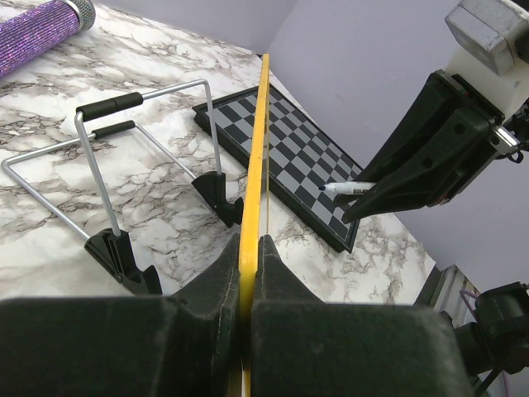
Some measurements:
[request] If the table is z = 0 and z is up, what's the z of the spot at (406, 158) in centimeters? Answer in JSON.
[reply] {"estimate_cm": 20.1}
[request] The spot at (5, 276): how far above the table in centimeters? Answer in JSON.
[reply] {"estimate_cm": 0.0}
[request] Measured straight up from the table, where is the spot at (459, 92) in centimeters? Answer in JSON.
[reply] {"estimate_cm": 26.0}
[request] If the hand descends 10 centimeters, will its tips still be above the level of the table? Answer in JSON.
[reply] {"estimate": true}
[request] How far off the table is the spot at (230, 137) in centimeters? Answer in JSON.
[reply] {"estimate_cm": 2.0}
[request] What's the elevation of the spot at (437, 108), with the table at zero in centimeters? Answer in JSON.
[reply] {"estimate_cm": 24.3}
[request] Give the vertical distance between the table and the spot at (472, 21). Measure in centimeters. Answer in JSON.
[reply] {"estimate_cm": 28.9}
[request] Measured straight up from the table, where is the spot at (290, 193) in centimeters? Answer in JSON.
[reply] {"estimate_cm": 2.1}
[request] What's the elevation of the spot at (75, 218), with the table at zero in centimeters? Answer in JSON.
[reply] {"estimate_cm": 0.0}
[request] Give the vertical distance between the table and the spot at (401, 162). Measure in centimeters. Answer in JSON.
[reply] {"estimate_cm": 19.7}
